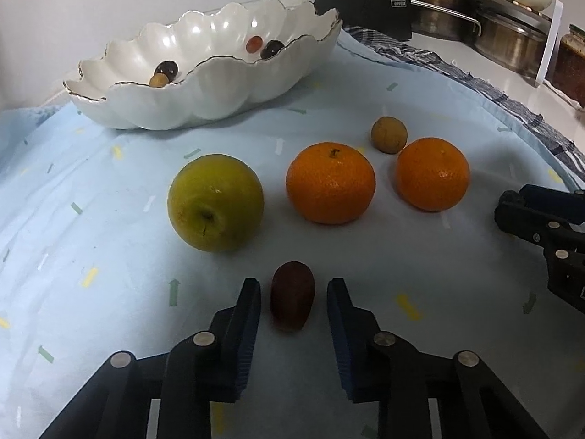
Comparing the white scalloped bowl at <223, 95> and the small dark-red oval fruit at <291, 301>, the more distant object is the white scalloped bowl.
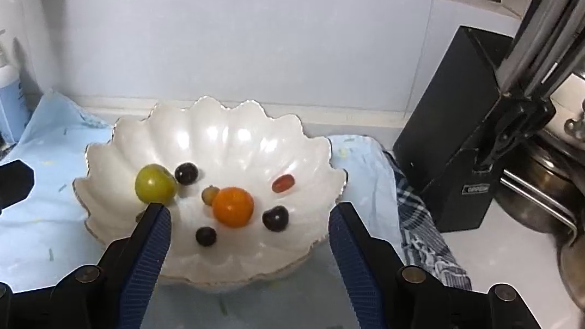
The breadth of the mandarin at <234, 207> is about 0.044 meters.
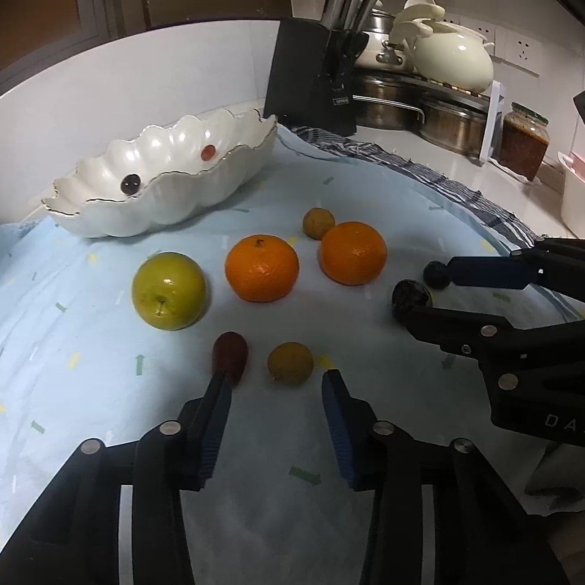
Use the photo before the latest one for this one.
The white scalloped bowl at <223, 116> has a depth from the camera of 0.451 meters.
